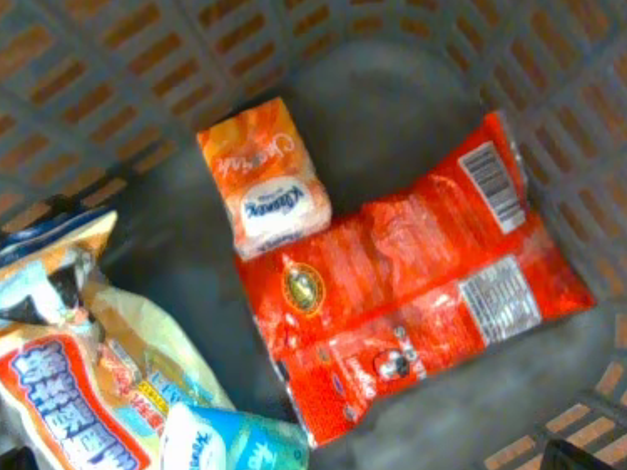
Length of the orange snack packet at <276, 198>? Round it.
Around 7 centimeters
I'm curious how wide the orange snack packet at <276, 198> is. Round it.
Around 5 centimeters
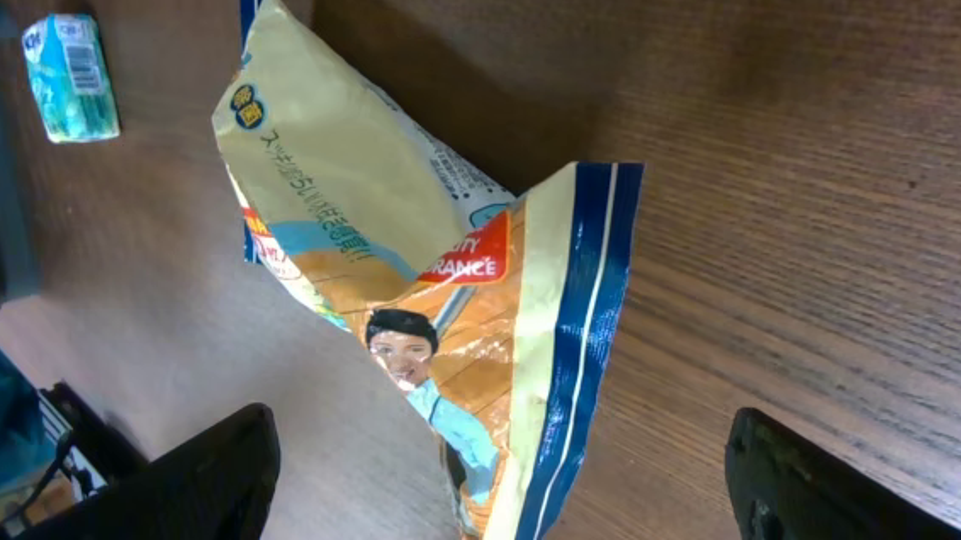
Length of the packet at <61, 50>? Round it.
Around 8 centimeters
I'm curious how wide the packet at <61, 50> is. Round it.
Around 5 centimeters
